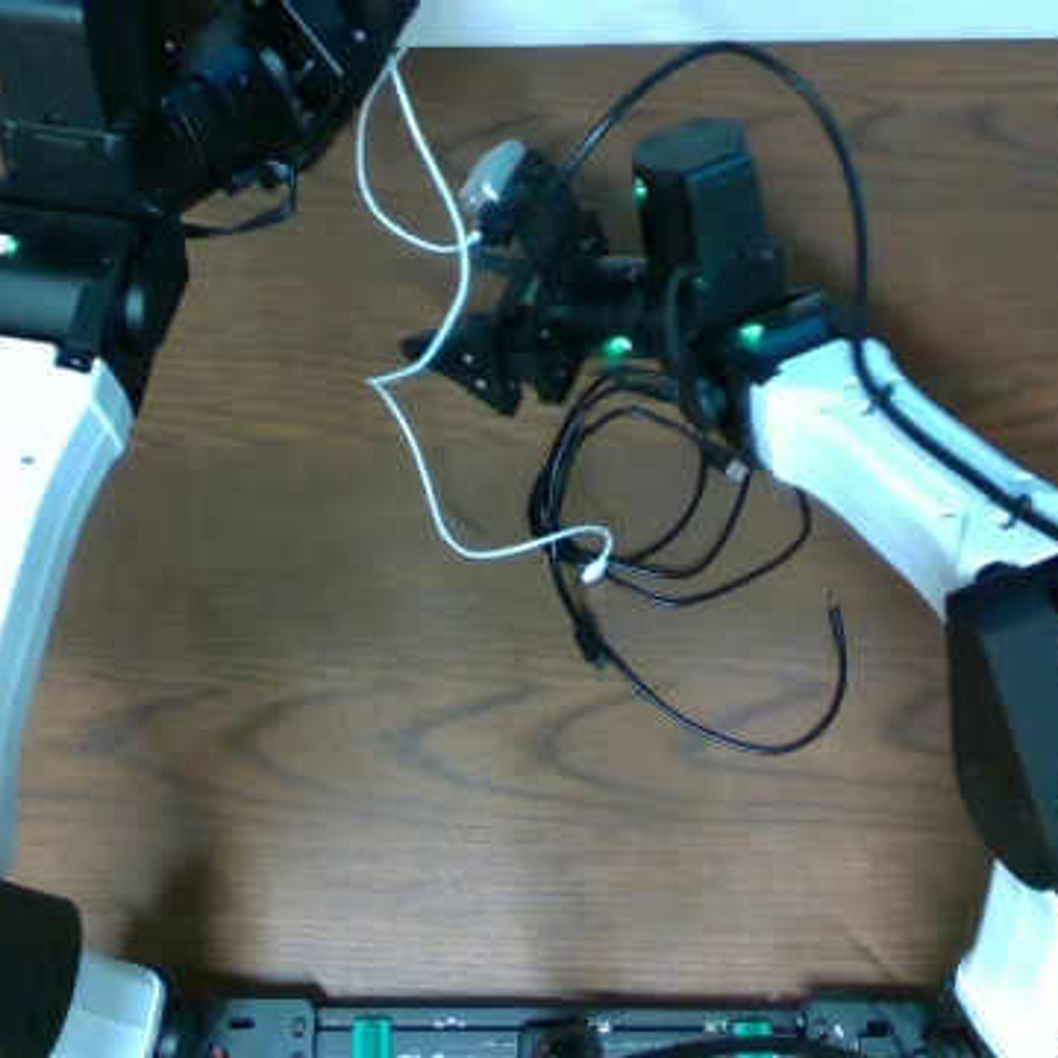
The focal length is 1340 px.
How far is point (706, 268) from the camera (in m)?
0.668
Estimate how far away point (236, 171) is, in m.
0.568
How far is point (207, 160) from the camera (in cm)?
55.2
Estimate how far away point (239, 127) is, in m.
0.554
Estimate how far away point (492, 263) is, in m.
0.837
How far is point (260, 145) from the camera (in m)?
0.568
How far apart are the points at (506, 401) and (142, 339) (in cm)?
31.5
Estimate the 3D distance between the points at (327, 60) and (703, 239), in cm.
21.3
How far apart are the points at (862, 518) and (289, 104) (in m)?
0.305
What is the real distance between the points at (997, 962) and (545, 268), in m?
0.423
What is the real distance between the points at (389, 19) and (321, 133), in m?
0.069
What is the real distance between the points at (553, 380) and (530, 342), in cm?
3.4
